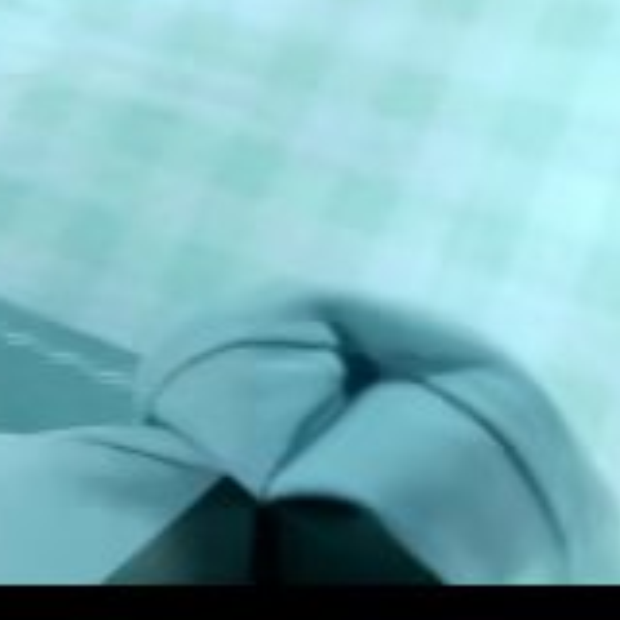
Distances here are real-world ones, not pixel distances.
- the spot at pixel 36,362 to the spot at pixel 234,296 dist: 12.9 centimetres
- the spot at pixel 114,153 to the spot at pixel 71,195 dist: 3.9 centimetres
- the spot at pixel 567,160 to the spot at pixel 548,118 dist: 3.0 centimetres
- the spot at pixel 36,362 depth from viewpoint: 53.9 centimetres
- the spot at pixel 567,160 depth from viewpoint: 52.7 centimetres
